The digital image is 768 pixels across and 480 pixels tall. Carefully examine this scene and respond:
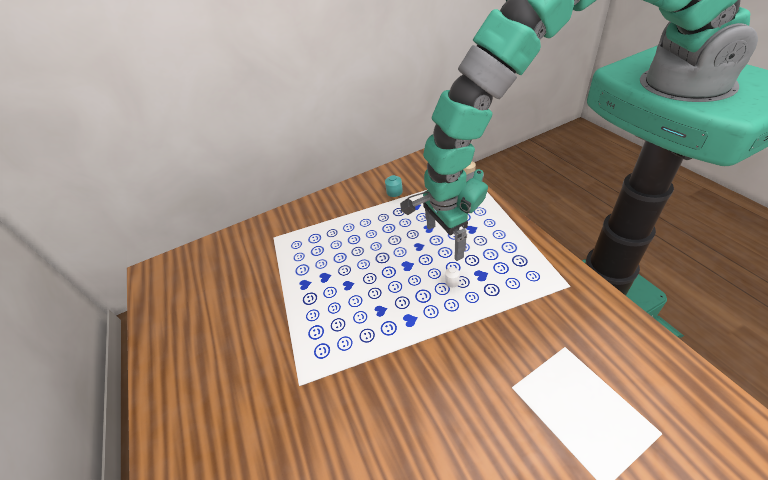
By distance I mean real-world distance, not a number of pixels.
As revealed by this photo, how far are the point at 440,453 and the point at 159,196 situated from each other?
1673 mm

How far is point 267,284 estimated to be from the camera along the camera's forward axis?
1.099 m

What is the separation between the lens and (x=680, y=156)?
945 millimetres

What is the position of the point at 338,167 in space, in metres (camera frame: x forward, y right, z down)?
(2.145, -0.253, -0.404)

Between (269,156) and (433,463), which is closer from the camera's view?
(433,463)

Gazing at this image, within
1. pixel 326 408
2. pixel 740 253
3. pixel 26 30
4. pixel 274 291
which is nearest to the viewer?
pixel 326 408

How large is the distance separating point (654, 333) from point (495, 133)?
192.8 centimetres

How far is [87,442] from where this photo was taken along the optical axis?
1481mm

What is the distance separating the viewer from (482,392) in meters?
0.813

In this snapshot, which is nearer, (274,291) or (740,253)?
(274,291)

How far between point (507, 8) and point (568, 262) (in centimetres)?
66.5

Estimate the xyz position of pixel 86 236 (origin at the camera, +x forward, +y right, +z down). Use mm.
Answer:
(1748, -1349, -16)

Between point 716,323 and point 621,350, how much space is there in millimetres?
1184

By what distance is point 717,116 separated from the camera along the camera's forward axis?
0.765 m

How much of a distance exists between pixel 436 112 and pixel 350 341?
0.560 m

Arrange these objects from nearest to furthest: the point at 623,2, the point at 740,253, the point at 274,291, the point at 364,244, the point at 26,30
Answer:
the point at 274,291 → the point at 364,244 → the point at 26,30 → the point at 740,253 → the point at 623,2

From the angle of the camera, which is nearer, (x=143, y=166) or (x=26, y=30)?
(x=26, y=30)

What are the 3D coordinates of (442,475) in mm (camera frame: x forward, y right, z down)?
(716, 109, 438)

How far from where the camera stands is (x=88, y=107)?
146.4 cm

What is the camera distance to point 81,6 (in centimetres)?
129.0

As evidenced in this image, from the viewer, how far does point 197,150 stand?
1.743m

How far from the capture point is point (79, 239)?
68.56 inches

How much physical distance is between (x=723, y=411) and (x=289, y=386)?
2.860ft
